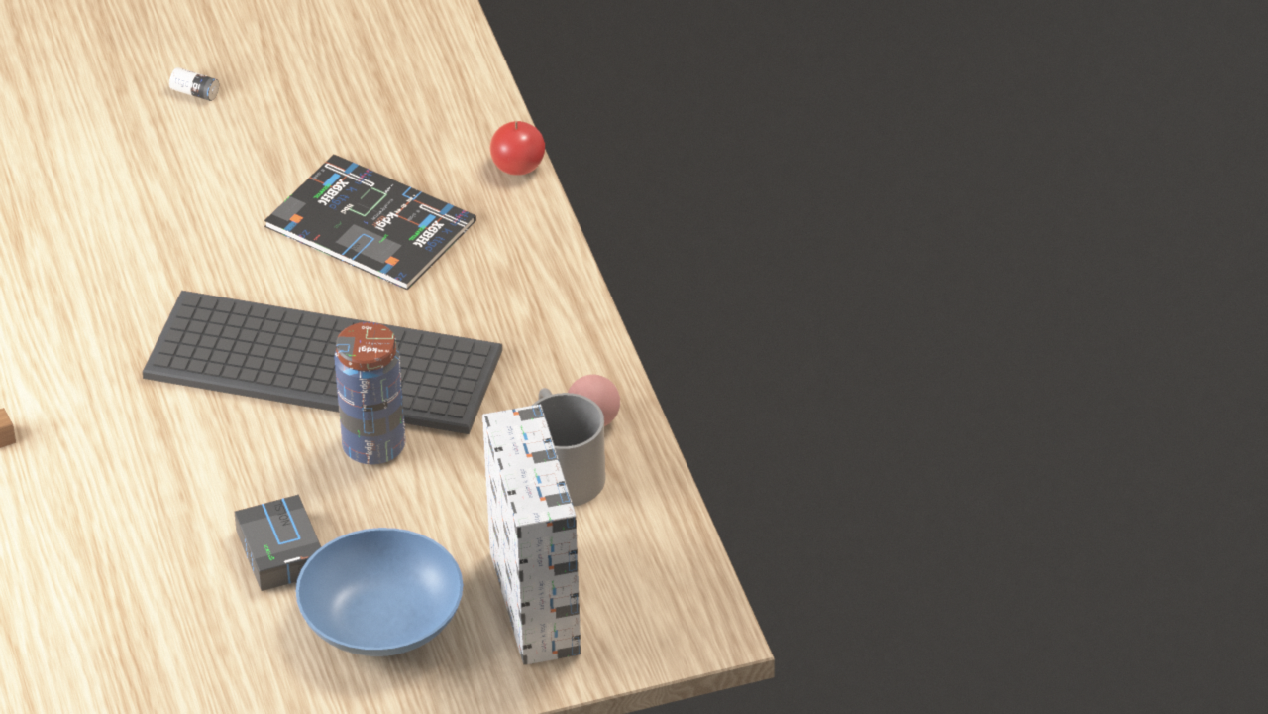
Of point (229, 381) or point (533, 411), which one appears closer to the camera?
point (533, 411)

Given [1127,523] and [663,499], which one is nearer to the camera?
[663,499]

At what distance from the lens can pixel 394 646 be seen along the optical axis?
4.341 metres

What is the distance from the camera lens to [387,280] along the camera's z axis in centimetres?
478.4

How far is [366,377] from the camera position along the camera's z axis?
4.490 m

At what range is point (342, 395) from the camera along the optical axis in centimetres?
452.5

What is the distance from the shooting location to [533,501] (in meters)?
4.265

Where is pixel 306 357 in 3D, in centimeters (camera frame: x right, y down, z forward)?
(-34.5, 0.1, 467.6)

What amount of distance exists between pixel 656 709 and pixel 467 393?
0.726m

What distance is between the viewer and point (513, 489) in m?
4.277

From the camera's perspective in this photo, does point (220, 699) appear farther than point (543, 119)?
No

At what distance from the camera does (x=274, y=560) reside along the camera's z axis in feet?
14.586

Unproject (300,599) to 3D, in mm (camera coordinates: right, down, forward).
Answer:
(-330, 240, 4393)

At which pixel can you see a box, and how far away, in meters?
(276, 539), 4.467 meters

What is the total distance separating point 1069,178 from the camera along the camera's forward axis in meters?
5.887

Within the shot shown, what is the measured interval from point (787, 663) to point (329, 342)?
852 mm

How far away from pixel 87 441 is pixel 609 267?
1.295 m

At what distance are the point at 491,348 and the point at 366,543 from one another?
0.323 meters
